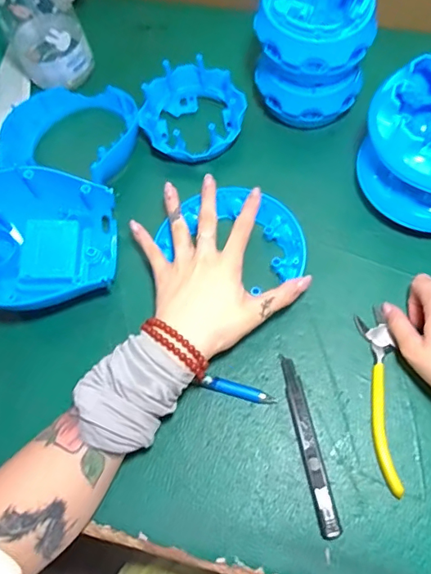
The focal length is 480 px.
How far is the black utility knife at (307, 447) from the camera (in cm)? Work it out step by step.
Opposite edges: (282, 355), (332, 540)
True size across the line of sight ≈ 15.2 cm
Size in the image = √((332 - 282)² + (540 - 355)²) = 192 px
Depth = focal length × true size / size in the image = 480 × 15.2 / 192 = 38.0 cm
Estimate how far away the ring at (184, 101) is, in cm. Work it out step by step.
Opposite edges: (197, 55), (196, 163)
True size across the line of sight ≈ 11.2 cm
Size in the image = √((197 - 196)² + (163 - 55)²) = 108 px
Depth = focal length × true size / size in the image = 480 × 11.2 / 108 = 49.8 cm
